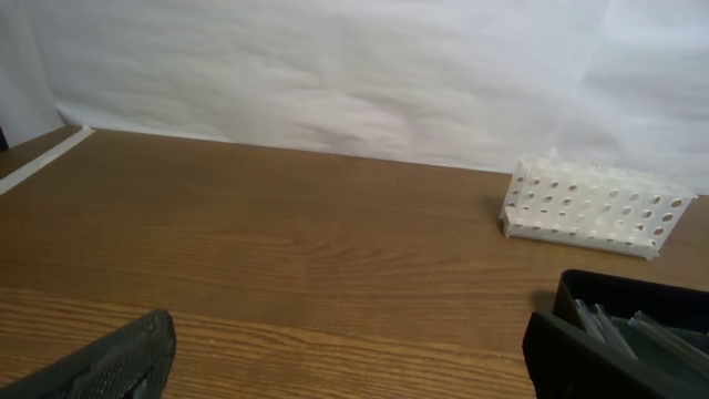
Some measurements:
Q: Looking at the rack at pixel 592,205, how wide is it? Answer in inches. Answer in JSON.
A: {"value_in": 4}
Q: What is the true length of the rack at pixel 592,205, not its size in pixels? Answer in inches. Answer in JSON.
A: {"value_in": 8}
Q: Find which of the tray at pixel 633,285 and the rack at pixel 592,205 lies farther from the camera. Answer in JSON.
A: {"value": "rack"}
